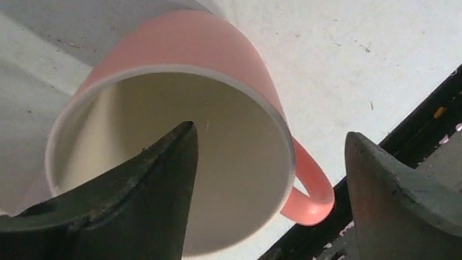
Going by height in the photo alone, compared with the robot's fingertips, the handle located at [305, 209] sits lower.
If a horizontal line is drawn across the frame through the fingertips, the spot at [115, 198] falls below it.
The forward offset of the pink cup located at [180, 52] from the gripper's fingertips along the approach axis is 1.2 cm.
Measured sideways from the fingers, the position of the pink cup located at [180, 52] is 2.9 cm to the left.
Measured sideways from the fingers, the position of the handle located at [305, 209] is 1.5 cm to the right.
